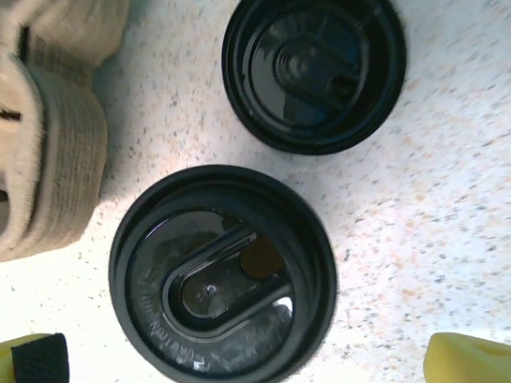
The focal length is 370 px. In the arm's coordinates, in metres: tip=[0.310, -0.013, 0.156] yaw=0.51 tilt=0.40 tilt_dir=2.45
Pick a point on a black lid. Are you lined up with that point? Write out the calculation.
Black lid: pixel (315, 56)
Spot straight below the gripper: (255, 308)
Error right in the image ≈ 0.022 m
Error up in the image ≈ 0.107 m
Image right, in the arm's axes = (cos(yaw), sin(yaw)) = (cos(0.51), sin(0.51)) = (0.873, 0.488)
Image up, in the arm's axes = (-sin(yaw), cos(yaw)) = (-0.488, 0.873)
Move = error right · image right + error up · image up = 0.022 · (0.873, 0.488) + 0.107 · (-0.488, 0.873) = (-0.033, 0.104) m
Target = tip + move = (0.310, -0.013) + (-0.033, 0.104) = (0.277, 0.091) m
Distance to move = √((-0.033)² + 0.104²) = 0.109 m
Lined up (within 0.02 m)? 0.109 ≥ 0.02, so no
